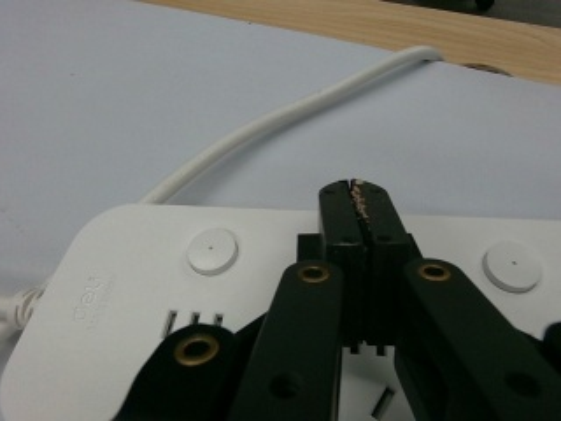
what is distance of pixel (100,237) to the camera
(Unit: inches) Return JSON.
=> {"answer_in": 5.1}
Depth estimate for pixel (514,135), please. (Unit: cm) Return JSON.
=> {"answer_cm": 17.5}
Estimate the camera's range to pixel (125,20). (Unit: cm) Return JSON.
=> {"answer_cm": 30.4}
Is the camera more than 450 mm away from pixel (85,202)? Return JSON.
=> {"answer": false}
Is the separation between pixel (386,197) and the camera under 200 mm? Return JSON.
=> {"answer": true}
